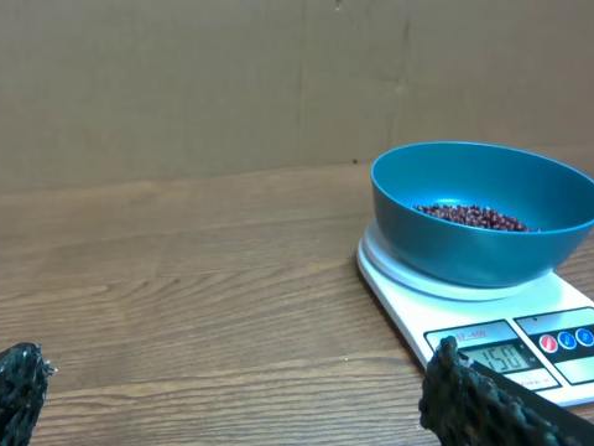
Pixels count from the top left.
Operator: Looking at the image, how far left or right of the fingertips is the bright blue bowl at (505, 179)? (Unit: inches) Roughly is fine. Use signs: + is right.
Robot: 10
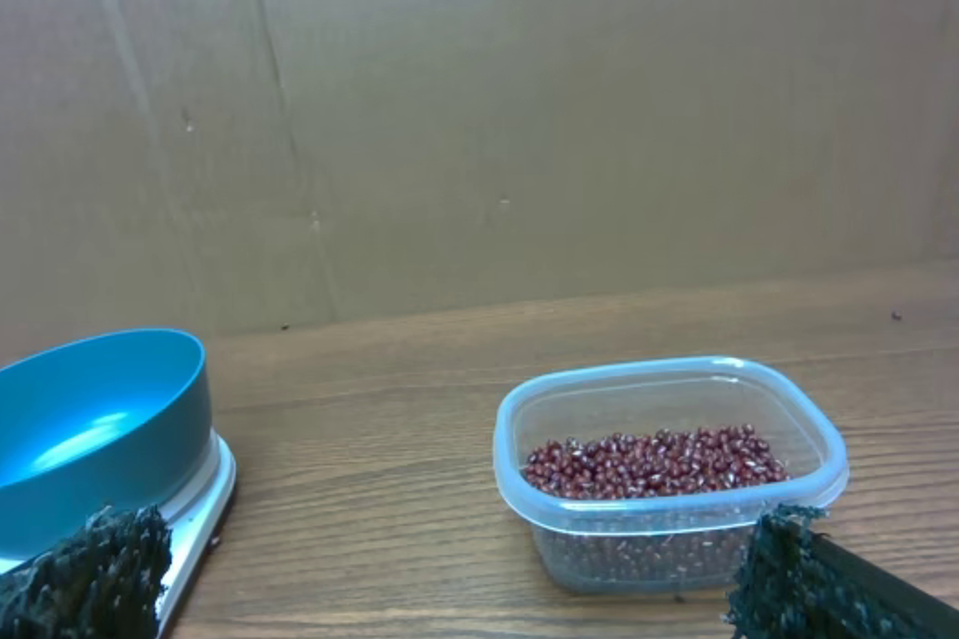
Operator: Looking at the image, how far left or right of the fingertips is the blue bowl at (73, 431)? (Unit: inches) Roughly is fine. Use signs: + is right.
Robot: -11
